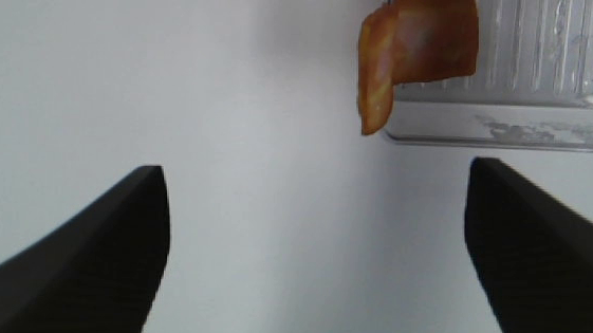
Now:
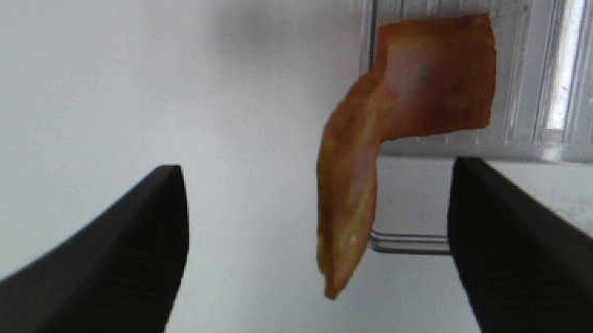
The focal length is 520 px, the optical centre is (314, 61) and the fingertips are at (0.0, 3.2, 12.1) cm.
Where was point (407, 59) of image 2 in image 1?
[414, 24]
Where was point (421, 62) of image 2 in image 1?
[423, 27]
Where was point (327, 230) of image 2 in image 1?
[364, 89]
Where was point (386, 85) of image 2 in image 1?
[398, 39]
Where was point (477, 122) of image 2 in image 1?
[466, 70]
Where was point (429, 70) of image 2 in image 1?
[430, 33]
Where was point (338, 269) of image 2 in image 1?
[369, 118]
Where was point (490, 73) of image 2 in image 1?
[475, 34]
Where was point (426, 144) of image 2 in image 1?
[429, 90]
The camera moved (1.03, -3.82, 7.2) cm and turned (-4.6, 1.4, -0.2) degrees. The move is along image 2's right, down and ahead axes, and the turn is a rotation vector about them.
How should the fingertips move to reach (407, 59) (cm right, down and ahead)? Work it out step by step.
Same point in image 1: (414, 24)
Lens distortion: small
With the camera's turn undone = (414, 24) rotated by (4.6, -1.4, 0.2) degrees = (402, -18)
Parallax in y = -18 − 59 = -77 px
Pixels from centre = -18 − 61 = -79 px
Depth = (focal length × move down − pixels from centre × move ahead) / parallax = (520 × (-3.82) − (-79) × 7.2) / (-77) = (-1986.4 − (-568.8)) / (-77) = -1417.6 / (-77) = 18.4 cm
Right of the camera = (x − centre x) × depth / focal length = (407 − 314) × 18.4 / 520 = 3.3 cm
Down from the camera = (y − centre y) × depth / focal length = (59 − 61) × 18.4 / 520 = -0.1 cm
Offset = (right, down, depth) − fingertips = (3.3, -0.1, 18.4) − (0.0, 3.2, 12.1) = (3.3, -3.3, 6.3) cm
Between the fingers? no
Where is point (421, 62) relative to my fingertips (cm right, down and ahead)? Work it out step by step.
Same point in image 1: (423, 27)
Lens distortion: small
With the camera's turn undone = (423, 27) rotated by (4.6, -1.4, 0.2) degrees = (411, -15)
Parallax in y = -15 − 62 = -77 px
Pixels from centre = -15 − 61 = -76 px
Depth = (focal length × move down − pixels from centre × move ahead) / parallax = (520 × (-3.82) − (-76) × 7.2) / (-77) = (-1986.4 − (-547.2)) / (-77) = -1439.2 / (-77) = 18.7 cm
Right of the camera = (x − centre x) × depth / focal length = (421 − 314) × 18.7 / 520 = 3.8 cm
Down from the camera = (y − centre y) × depth / focal length = (62 − 61) × 18.7 / 520 = 0.0 cm
Offset = (right, down, depth) − fingertips = (3.8, 0.0, 18.7) − (0.0, 3.2, 12.1) = (3.8, -3.2, 6.6) cm
Between the fingers? no
